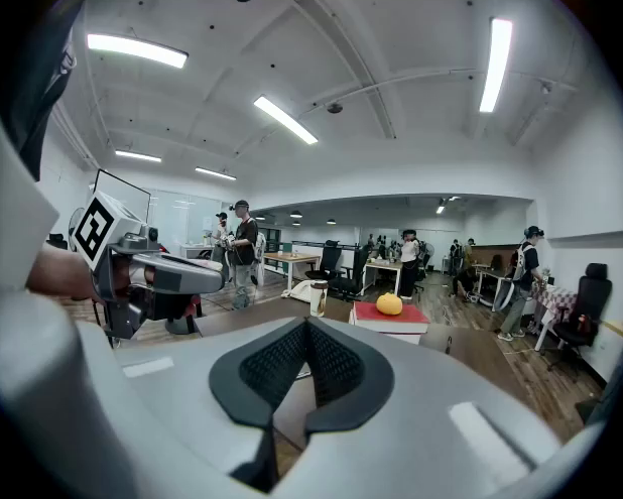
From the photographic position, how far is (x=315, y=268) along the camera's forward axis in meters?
3.460

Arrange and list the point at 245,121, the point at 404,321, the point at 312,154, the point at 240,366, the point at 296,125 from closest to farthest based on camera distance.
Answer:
the point at 240,366
the point at 404,321
the point at 296,125
the point at 245,121
the point at 312,154

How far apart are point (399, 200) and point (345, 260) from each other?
13.894 ft

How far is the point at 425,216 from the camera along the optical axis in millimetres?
5084

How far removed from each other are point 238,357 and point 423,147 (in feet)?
11.861

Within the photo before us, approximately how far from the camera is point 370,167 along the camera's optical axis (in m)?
2.813

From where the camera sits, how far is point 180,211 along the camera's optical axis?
12.678ft

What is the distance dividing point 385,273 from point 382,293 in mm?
895

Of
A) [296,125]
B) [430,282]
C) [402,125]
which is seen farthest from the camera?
[430,282]

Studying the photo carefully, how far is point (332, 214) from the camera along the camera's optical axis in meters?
6.096

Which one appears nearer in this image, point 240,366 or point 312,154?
point 240,366

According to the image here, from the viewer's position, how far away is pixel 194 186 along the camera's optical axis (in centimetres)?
403.3

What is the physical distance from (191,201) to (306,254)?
4.196 meters

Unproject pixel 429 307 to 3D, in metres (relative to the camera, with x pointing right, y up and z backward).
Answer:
(2.305, -1.150, -2.441)

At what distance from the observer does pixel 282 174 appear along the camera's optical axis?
4161mm

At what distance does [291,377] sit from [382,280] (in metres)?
4.510

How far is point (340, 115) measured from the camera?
7.576ft

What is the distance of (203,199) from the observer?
4364mm

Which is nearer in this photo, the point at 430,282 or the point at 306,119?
the point at 306,119

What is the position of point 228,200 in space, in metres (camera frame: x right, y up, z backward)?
(-3.035, 1.796, -5.000)

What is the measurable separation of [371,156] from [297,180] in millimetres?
1970

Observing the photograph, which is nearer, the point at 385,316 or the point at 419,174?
the point at 385,316

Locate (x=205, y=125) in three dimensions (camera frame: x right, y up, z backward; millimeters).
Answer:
(-2320, 2698, -2333)
